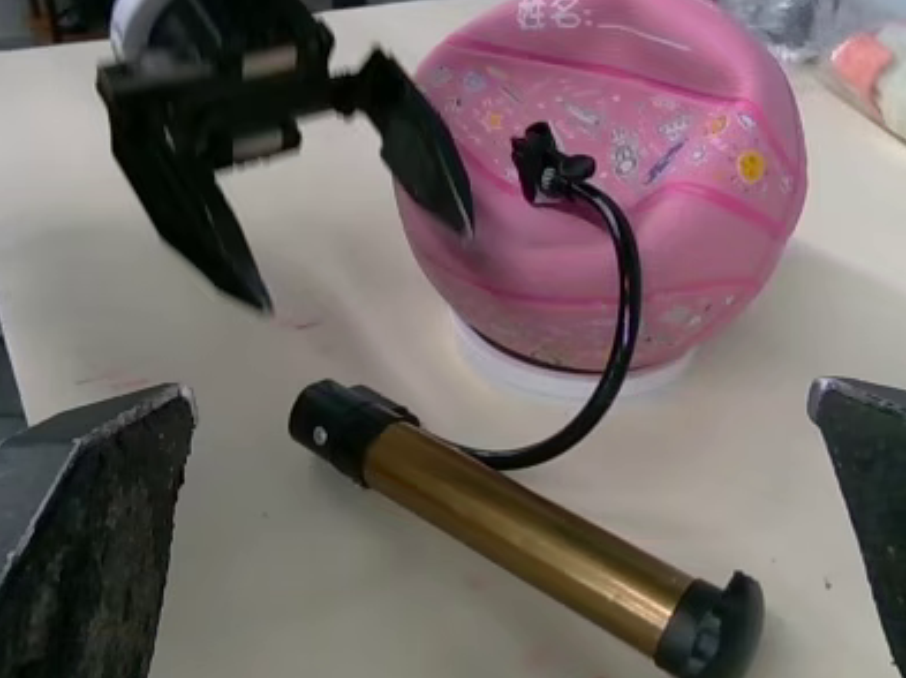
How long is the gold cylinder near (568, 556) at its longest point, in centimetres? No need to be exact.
Somewhere around 12 cm.
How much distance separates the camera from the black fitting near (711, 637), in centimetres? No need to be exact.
Roughly 26 cm from the viewpoint.
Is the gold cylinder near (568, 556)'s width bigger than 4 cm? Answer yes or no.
No.
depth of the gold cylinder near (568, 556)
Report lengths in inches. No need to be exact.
It's 12 in away.
